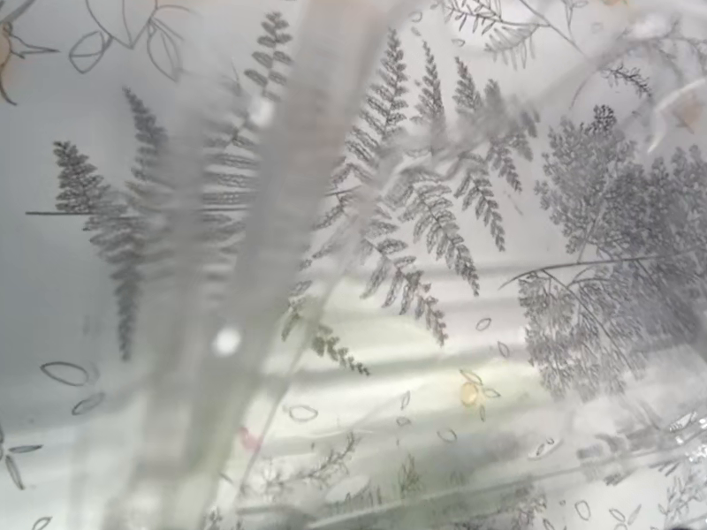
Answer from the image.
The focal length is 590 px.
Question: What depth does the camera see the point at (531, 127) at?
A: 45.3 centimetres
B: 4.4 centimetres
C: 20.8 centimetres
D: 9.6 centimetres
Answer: C: 20.8 centimetres

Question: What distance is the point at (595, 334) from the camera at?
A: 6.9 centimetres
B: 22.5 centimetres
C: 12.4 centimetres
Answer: B: 22.5 centimetres

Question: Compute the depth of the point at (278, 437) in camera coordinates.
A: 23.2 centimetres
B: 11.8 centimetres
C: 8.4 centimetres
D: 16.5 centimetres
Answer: D: 16.5 centimetres

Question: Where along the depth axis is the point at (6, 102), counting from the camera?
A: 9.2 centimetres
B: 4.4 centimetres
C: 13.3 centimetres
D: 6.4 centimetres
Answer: C: 13.3 centimetres

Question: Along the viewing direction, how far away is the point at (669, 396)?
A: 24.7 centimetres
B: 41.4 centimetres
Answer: A: 24.7 centimetres

